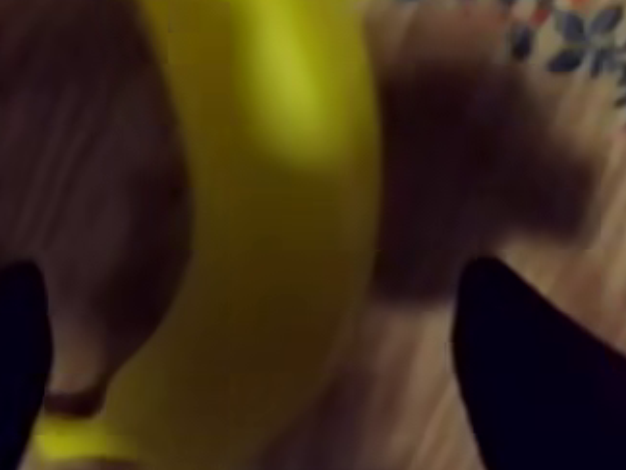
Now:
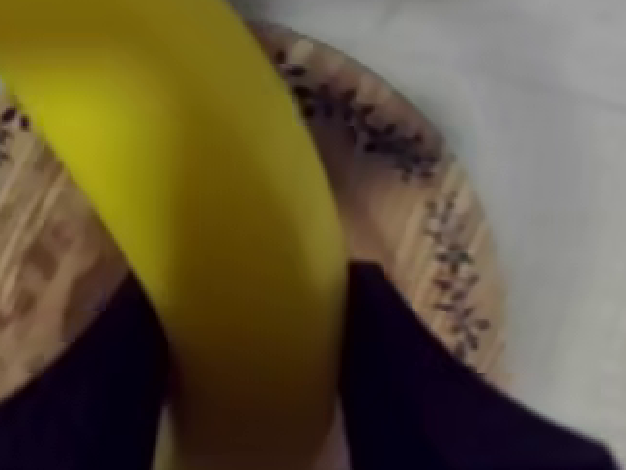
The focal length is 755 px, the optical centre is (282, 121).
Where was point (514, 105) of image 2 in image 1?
out of view
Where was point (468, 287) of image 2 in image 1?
out of view
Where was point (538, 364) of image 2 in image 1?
out of view
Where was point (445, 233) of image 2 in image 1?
out of view
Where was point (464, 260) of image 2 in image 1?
out of view
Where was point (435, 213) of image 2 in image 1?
out of view
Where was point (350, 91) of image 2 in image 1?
out of view
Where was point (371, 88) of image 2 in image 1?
out of view
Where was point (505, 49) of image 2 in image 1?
out of view
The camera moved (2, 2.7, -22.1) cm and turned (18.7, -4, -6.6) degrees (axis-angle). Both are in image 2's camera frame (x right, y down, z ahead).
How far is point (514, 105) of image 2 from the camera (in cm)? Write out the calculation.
Same point in image 1: out of view, so can't triangulate
Depth by eye: about 35.3 cm
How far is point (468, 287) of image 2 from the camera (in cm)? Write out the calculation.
Same point in image 1: out of view, so can't triangulate
Depth by eye: about 34.1 cm
